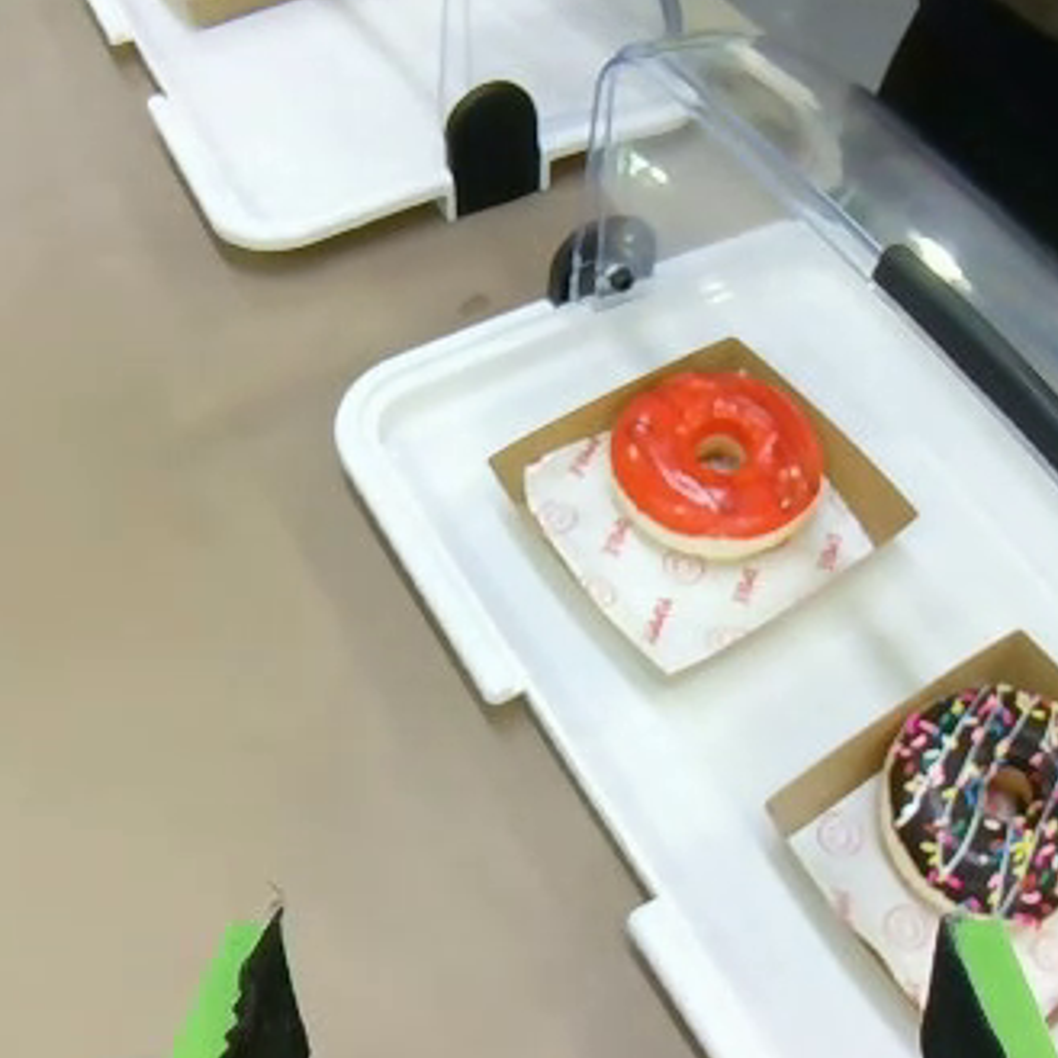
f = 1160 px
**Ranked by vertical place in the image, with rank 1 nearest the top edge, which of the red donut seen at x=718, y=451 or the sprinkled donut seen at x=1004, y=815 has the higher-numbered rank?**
the sprinkled donut

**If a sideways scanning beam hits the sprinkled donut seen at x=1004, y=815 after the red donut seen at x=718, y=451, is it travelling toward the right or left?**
right

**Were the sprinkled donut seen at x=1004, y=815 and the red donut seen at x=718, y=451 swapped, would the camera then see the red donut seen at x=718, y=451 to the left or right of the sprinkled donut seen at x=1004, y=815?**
right

